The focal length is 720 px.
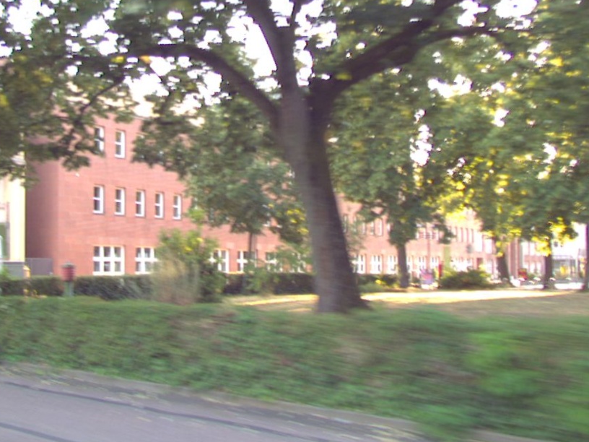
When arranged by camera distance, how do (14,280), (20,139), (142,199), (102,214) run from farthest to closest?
(142,199) → (102,214) → (14,280) → (20,139)

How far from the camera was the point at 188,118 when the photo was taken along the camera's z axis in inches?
662

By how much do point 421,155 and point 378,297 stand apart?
2488 cm

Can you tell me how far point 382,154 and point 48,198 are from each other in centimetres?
1626

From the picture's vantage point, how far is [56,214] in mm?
33954

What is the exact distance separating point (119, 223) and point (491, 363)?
33.4 metres

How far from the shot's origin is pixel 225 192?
978 inches

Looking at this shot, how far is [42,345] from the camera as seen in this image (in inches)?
377

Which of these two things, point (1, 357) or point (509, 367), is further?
point (1, 357)

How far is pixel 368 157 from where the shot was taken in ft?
51.8

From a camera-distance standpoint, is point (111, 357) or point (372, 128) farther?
point (372, 128)

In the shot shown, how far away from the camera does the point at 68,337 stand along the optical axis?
8.81 m

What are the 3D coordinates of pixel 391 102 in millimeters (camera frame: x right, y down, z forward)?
(2010, -2447, 15897)

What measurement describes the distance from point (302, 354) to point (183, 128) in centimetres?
1081

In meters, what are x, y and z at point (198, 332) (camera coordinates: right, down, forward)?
(-1.03, 1.16, 7.58)

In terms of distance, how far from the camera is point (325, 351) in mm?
6677

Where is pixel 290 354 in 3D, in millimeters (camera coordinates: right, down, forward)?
(-48, 1238, 6865)

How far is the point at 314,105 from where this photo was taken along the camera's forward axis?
40.9 feet

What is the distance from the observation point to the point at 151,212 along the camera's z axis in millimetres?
39337

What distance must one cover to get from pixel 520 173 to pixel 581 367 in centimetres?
2705

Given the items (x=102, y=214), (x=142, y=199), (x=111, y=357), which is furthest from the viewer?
(x=142, y=199)

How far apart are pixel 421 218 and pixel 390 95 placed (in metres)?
19.3

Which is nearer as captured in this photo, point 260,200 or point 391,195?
point 260,200
